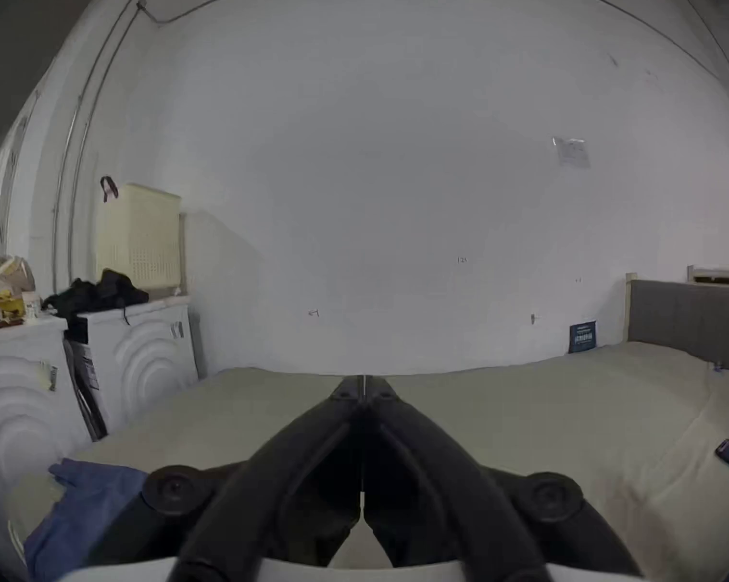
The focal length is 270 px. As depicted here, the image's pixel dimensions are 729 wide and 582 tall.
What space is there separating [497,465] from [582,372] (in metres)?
0.653

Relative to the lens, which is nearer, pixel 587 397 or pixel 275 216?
pixel 587 397

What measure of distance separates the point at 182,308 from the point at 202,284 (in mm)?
198

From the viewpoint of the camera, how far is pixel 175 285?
3.632 feet

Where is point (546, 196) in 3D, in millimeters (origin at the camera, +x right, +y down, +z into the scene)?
(846, -420, 1023)

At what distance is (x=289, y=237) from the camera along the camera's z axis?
1160 mm

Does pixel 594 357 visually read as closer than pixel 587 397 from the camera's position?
No

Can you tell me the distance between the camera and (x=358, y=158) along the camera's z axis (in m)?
1.095

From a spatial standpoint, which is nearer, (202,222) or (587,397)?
(587,397)

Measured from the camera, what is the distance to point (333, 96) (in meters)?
1.079

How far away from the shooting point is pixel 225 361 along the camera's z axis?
1251 millimetres

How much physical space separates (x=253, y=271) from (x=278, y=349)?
0.377 m

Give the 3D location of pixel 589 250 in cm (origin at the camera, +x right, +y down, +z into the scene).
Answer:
(109.5, -16.7, 102.0)

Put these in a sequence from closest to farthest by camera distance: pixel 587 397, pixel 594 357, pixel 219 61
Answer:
pixel 587 397 → pixel 594 357 → pixel 219 61

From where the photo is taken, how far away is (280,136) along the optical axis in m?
1.123

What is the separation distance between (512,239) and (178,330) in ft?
4.994

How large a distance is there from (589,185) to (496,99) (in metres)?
0.641

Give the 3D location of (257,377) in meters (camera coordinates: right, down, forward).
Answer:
(-0.453, 0.378, 1.082)

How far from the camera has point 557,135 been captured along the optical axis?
3.204 feet

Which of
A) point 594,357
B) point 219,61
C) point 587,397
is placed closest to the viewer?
point 587,397

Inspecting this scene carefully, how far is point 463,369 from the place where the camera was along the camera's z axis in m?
1.130

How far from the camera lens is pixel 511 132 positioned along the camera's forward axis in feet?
3.303

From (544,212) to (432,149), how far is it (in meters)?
0.592
